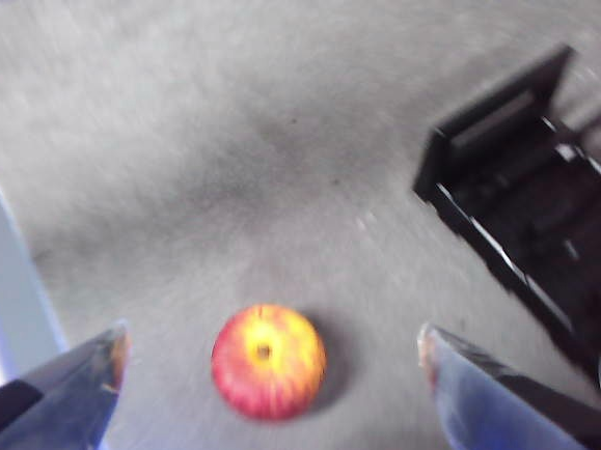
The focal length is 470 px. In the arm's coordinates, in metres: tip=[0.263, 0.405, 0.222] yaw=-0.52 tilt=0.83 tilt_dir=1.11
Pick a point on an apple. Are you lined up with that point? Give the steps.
Apple: pixel (269, 361)
Spot straight below the gripper: (290, 407)
Offset right in the picture ≈ -0.013 m
Offset up in the picture ≈ 0.025 m
Picture right, in the arm's axes = (cos(yaw), sin(yaw)) = (cos(-0.52), sin(-0.52)) = (0.868, -0.497)
Picture up, in the arm's axes = (-sin(yaw), cos(yaw)) = (0.497, 0.868)
Move = offset right * picture right + offset up * picture up = -0.013 * (0.868, -0.497) + 0.025 * (0.497, 0.868) = (0.001, 0.028) m
Target = tip + move = (0.263, 0.405) + (0.001, 0.028) = (0.264, 0.433) m
Length of the move = sqrt(0.001^2 + 0.028^2) = 0.028 m
Lined up (within 0.02 m)? 0.028 >= 0.02, so no
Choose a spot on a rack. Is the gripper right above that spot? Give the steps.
Rack: pixel (519, 197)
Spot straight below the gripper: (290, 407)
Offset right in the picture ≈ 0.166 m
Offset up in the picture ≈ 0.149 m
Picture right, in the arm's axes = (cos(yaw), sin(yaw)) = (cos(-0.52), sin(-0.52)) = (0.868, -0.497)
Picture up, in the arm's axes = (-sin(yaw), cos(yaw)) = (0.497, 0.868)
Move = offset right * picture right + offset up * picture up = 0.166 * (0.868, -0.497) + 0.149 * (0.497, 0.868) = (0.218, 0.047) m
Target = tip + move = (0.263, 0.405) + (0.218, 0.047) = (0.481, 0.452) m
Length of the move = sqrt(0.218^2 + 0.047^2) = 0.223 m
Lined up (within 0.02 m)? 0.223 >= 0.02, so no
